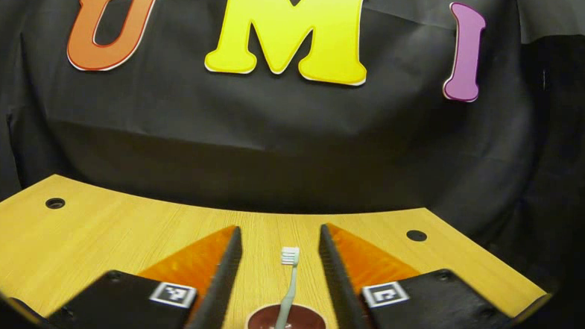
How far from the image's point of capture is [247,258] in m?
0.368

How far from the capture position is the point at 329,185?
54.9 centimetres

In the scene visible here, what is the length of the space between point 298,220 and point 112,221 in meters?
0.392

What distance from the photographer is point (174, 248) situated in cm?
35.1

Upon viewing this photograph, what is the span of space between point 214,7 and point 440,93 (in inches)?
22.46

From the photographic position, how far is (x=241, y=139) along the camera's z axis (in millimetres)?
477

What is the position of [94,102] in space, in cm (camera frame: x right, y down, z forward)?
(-45.9, -14.1, 39.1)

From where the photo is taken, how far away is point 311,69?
44.6 cm

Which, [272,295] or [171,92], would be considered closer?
[272,295]

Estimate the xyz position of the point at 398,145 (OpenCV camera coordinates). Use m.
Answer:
(0.255, -0.046, 0.532)

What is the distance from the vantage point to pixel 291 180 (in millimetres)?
529

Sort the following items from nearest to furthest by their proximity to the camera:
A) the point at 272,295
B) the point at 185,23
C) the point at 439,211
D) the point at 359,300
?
the point at 359,300, the point at 272,295, the point at 185,23, the point at 439,211

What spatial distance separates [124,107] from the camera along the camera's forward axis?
1.349ft

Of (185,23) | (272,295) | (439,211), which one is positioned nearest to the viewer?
(272,295)

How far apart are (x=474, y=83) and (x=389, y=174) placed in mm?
371

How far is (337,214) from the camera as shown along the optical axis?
58.6cm

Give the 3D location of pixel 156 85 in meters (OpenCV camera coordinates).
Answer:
(-0.284, -0.177, 0.410)

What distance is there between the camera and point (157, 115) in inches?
16.98

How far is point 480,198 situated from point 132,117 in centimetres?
99.1

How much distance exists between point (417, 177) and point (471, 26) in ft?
1.674

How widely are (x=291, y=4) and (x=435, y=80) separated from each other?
39.3 centimetres

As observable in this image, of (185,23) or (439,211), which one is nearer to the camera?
(185,23)
